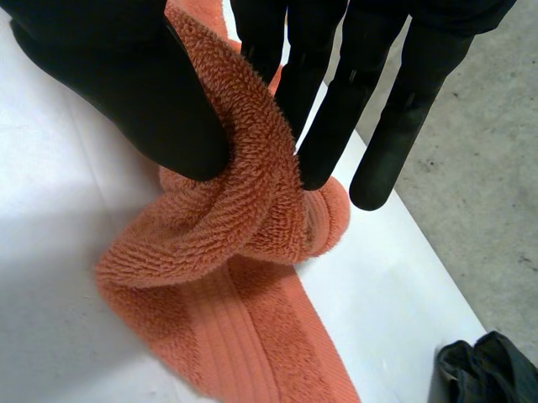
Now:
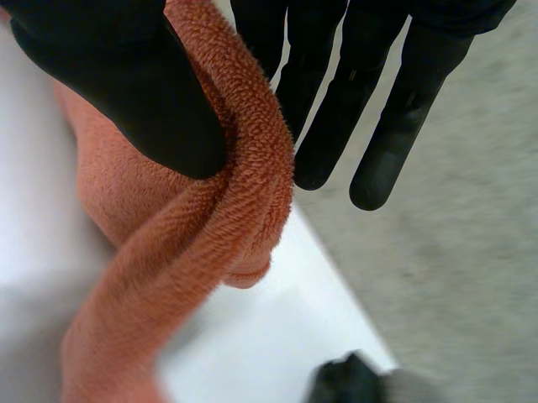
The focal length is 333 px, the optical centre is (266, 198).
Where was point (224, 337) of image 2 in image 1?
[353, 302]
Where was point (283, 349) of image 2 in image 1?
[405, 324]
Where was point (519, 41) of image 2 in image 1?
out of view
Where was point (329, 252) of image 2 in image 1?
[427, 231]
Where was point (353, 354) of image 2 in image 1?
[496, 335]
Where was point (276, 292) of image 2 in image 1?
[389, 264]
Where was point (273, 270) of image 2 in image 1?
[383, 242]
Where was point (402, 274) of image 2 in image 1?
[518, 258]
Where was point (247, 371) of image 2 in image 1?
[378, 341]
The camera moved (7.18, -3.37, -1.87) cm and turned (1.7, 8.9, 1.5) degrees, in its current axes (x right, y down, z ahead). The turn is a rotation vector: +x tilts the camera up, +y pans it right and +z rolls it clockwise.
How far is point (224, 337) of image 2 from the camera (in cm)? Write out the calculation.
In image 1: (353, 302)
Lens distortion: small
Corrected for the turn = (353, 302) rotated by (-1.7, -8.9, -1.5) degrees = (303, 308)
Disparity in x = 303 - 224 = 79 px
Pixels from centre = 303 - 266 = 37 px
Depth = (focal length * move right - pixels from centre * move ahead) / disparity = (333 * 7.18 - 37 * (-1.87)) / 79 = (2390.94 - (-69.19)) / 79 = 2460.13 / 79 = 31.1 cm
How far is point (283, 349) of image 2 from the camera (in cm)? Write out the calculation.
In image 1: (405, 324)
Lens distortion: small
Corrected for the turn = (405, 324) rotated by (-1.7, -8.9, -1.5) degrees = (352, 326)
Disparity in x = 352 - 283 = 69 px
Pixels from centre = 352 - 266 = 86 px
Depth = (focal length * move right - pixels from centre * move ahead) / disparity = (333 * 7.18 - 86 * (-1.87)) / 69 = (2390.94 - (-160.82)) / 69 = 2551.76 / 69 = 37.0 cm
